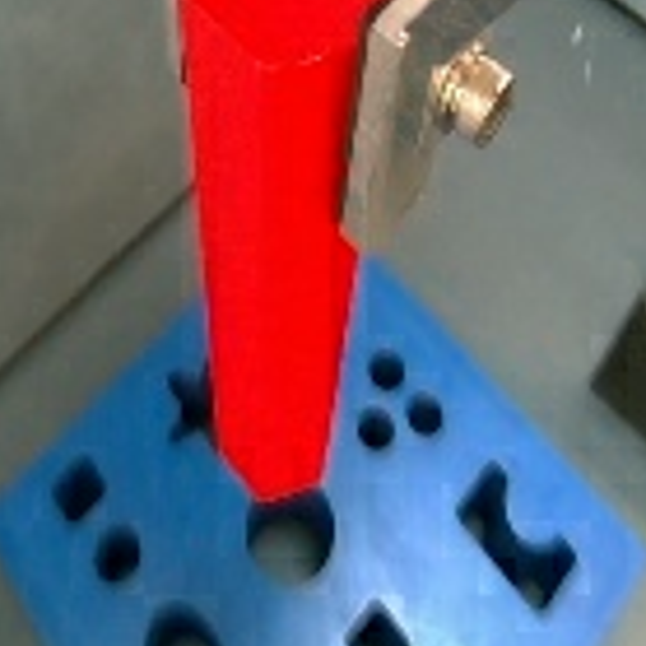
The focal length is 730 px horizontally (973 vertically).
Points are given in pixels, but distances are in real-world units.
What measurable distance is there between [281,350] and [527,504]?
0.743ft

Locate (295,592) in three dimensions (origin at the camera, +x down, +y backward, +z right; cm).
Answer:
(9.3, -34.3, -1.4)

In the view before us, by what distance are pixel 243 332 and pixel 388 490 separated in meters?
0.207

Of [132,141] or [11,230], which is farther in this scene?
[132,141]

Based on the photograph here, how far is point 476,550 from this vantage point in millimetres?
358

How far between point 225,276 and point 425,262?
1.084 ft

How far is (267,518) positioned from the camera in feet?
1.290

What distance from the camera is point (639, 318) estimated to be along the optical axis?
1.322ft

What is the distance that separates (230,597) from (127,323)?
16.7 cm

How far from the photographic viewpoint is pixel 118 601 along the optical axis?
1.101 ft

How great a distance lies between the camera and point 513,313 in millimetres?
474

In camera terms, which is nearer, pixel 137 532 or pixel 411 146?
pixel 411 146

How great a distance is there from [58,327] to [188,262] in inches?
3.50

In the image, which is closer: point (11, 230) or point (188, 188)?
point (11, 230)

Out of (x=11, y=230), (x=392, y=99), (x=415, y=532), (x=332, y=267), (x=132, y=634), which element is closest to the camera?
(x=392, y=99)

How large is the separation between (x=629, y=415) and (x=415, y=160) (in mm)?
355

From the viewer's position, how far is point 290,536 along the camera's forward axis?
15.79 inches

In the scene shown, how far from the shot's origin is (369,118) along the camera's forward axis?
0.124m

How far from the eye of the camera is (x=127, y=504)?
0.355 meters

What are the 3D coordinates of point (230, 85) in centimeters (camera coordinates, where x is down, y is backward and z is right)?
(-3.2, -12.7, -1.7)

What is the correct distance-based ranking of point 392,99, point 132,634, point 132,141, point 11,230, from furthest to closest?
point 132,141 → point 11,230 → point 132,634 → point 392,99

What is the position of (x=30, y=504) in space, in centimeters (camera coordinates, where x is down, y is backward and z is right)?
(6.8, -35.0, -14.5)

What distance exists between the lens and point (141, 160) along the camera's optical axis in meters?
0.463
